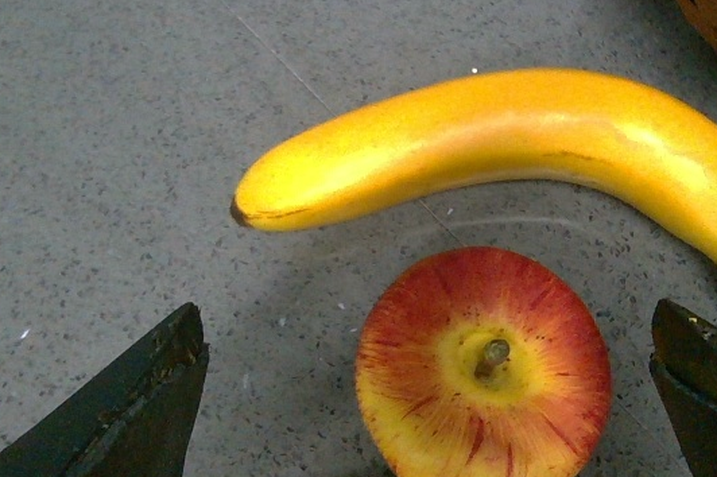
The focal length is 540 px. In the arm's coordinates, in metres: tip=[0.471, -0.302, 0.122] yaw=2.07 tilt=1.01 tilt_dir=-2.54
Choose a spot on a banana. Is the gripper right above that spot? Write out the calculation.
Banana: at (608, 134)
Spot straight below the gripper: (422, 351)
Offset right in the image ≈ 0.064 m
Offset up in the image ≈ 0.075 m
Image right, in the arm's axes = (cos(yaw), sin(yaw)) = (cos(2.07), sin(2.07)) = (-0.479, 0.878)
Image up, in the arm's axes = (-sin(yaw), cos(yaw)) = (-0.878, -0.479)
Move = offset right * image right + offset up * image up = 0.064 * (-0.479, 0.878) + 0.075 * (-0.878, -0.479) = (-0.097, 0.020) m
New position = tip + move = (0.471, -0.302) + (-0.097, 0.020) = (0.374, -0.282) m
Distance to move = sqrt((-0.097)^2 + 0.020^2) = 0.099 m
Lined up (within 0.02 m)? 0.099 >= 0.02, so no
